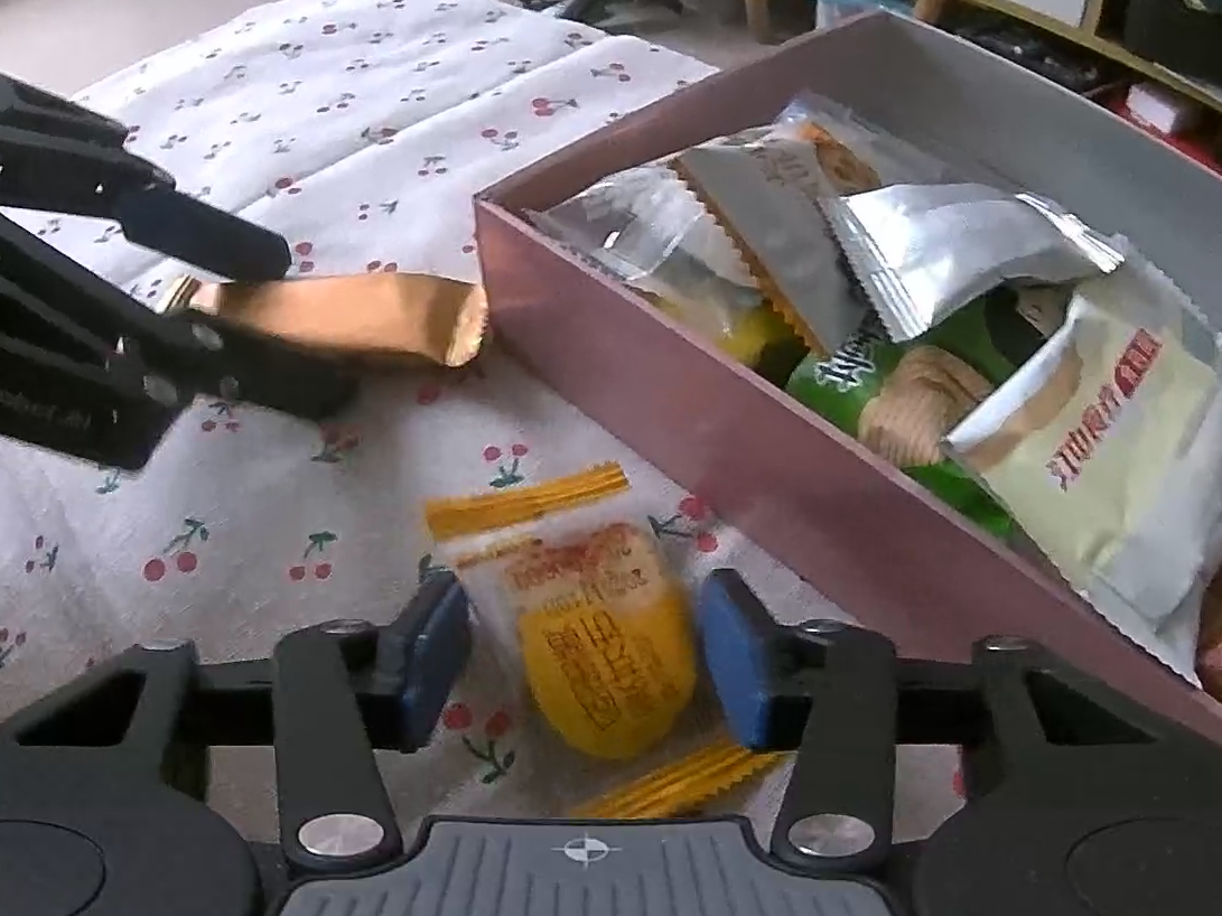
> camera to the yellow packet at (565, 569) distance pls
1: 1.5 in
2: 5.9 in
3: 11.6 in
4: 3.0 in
2
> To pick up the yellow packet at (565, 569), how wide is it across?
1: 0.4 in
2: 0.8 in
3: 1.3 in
3
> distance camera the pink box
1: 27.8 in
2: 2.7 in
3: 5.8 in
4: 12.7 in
3
